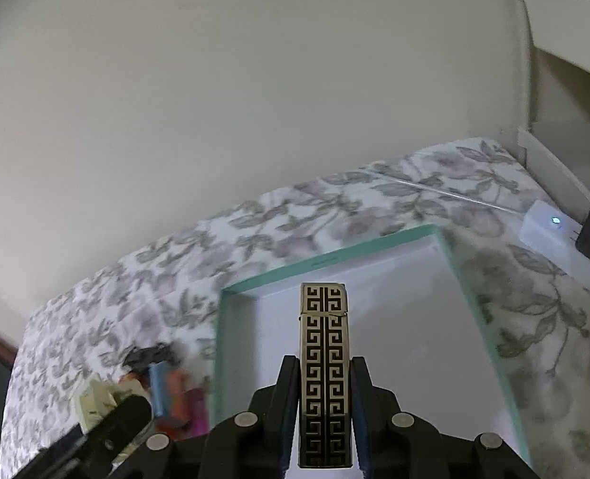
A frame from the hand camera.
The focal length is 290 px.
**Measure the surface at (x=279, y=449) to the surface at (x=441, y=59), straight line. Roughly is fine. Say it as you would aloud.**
Forty-seven centimetres

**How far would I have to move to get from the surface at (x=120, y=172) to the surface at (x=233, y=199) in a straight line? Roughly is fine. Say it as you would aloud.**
Twenty-one centimetres

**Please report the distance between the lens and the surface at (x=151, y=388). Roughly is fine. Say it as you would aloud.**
Twenty-four centimetres

